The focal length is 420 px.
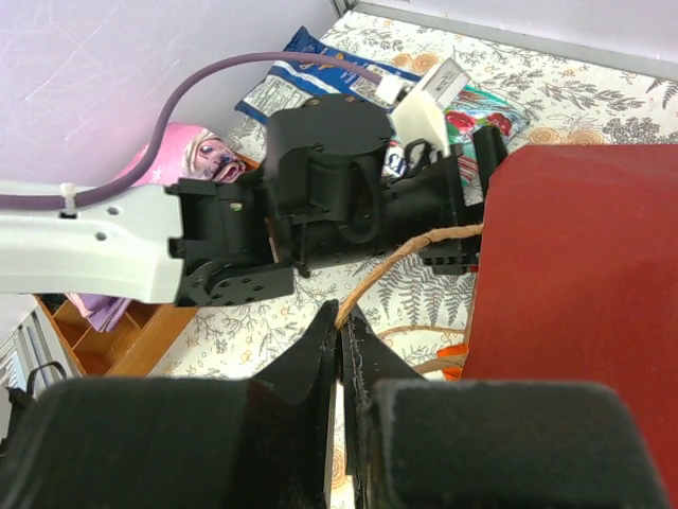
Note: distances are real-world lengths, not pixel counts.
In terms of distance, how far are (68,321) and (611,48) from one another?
786mm

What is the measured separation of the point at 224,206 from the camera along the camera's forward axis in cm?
25.9

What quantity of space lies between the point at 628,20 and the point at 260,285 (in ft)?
1.624

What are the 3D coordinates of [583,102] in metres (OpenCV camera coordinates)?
(0.268, -0.175, 0.457)

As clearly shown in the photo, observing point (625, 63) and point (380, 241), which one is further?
point (625, 63)

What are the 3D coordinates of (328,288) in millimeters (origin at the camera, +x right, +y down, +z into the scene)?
(-16, 34, 477)

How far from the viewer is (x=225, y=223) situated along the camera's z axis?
9.98 inches

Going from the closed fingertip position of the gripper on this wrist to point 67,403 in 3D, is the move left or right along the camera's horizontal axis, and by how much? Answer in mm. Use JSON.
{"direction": "left", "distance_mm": 22}

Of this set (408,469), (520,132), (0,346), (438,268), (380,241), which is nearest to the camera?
(408,469)

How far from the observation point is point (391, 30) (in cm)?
65.4

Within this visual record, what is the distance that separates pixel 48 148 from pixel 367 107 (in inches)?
22.28

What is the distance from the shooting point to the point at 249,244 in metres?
0.254

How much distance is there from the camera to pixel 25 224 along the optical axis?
19.9 centimetres

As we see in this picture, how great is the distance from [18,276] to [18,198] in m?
0.038

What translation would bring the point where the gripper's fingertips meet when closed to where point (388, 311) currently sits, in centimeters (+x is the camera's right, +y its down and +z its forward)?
(4.8, 3.6, 28.6)

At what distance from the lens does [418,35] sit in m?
0.621

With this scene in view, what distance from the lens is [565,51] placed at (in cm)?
51.7

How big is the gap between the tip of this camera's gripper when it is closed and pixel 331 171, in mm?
95

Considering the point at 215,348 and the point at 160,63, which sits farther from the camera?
the point at 160,63

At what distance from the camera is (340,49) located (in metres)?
0.682

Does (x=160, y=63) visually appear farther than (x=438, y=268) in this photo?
Yes

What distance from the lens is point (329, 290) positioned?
18.72 inches

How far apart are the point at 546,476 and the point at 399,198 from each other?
239 millimetres

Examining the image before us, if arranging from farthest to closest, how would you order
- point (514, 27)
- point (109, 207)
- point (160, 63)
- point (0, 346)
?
point (0, 346) → point (160, 63) → point (514, 27) → point (109, 207)

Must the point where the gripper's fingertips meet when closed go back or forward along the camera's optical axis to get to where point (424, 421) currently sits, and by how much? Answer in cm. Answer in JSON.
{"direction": "back", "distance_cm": 11.7}

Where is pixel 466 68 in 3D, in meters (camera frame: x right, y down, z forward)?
(0.166, -0.256, 0.552)

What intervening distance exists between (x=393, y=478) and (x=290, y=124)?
208 mm
